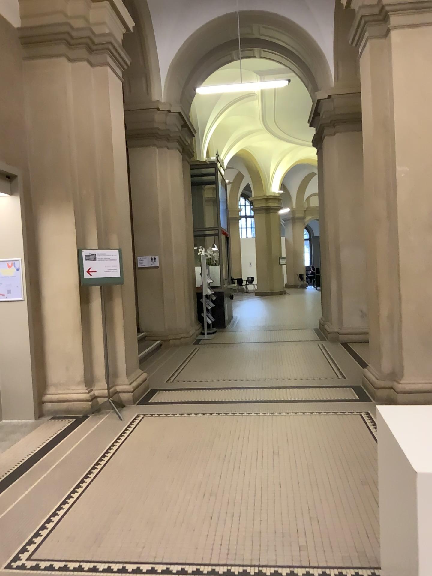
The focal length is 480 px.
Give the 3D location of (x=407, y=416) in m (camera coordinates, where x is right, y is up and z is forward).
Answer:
(0.68, -0.46, 1.71)

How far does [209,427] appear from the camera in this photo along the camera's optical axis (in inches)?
181

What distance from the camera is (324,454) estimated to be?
3.84 m

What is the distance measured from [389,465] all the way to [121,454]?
2913 mm

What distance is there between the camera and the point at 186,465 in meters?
3.77

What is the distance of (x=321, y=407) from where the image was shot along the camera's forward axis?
4.94m

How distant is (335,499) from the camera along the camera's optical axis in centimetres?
313

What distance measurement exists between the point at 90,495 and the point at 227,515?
3.32ft

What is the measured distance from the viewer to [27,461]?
13.0ft

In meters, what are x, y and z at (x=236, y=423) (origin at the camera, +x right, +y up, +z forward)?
(0.19, -1.33, 4.68)

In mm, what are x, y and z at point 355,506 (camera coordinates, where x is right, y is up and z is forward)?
(874, -1386, 3029)

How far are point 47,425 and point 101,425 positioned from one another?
0.60 m

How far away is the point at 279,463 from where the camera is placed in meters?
3.74

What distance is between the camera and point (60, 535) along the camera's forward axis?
9.36ft

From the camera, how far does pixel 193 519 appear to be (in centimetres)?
297
